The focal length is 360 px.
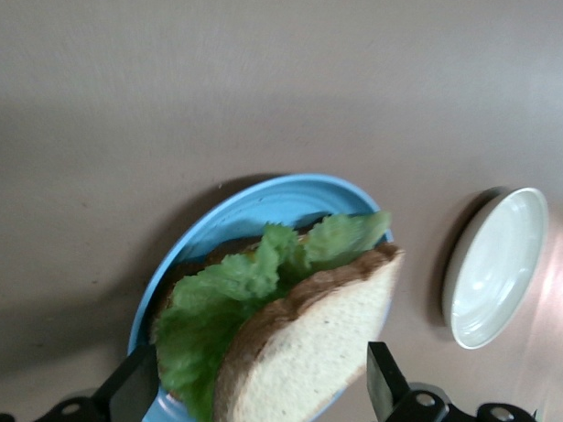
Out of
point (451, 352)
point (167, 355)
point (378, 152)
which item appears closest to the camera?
point (167, 355)

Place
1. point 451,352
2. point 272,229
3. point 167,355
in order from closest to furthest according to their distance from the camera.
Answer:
1. point 167,355
2. point 272,229
3. point 451,352

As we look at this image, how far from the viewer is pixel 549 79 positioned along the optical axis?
40.0 cm

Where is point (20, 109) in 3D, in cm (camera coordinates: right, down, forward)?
(-10.9, -4.3, 15.0)

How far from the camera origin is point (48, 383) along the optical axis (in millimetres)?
183

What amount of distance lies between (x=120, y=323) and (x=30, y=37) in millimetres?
142

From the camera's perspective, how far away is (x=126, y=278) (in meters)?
0.192

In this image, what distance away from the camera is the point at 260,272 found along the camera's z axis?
7.61 inches

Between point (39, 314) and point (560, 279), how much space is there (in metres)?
0.768

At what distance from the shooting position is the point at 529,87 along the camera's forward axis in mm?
379

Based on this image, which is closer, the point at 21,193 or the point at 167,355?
the point at 21,193

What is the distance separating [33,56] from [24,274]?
9.6cm

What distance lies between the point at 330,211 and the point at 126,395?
166mm

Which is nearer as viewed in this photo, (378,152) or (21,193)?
(21,193)

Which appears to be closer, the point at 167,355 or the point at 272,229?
the point at 167,355

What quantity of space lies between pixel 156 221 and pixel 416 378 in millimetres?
364

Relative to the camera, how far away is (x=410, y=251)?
0.334m

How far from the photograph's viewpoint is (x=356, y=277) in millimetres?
184

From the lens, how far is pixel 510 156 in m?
0.396

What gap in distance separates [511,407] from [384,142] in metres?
0.212

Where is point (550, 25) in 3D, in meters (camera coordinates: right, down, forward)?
(0.283, -0.195, 0.370)

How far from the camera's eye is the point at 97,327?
0.622 ft

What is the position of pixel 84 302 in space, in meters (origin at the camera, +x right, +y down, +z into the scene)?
(-0.102, 0.047, 0.183)
